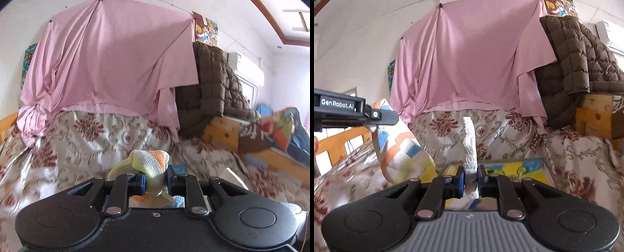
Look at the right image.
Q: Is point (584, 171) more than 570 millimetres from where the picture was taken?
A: no
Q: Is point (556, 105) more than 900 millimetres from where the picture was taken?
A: no
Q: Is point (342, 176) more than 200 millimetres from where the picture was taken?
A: yes
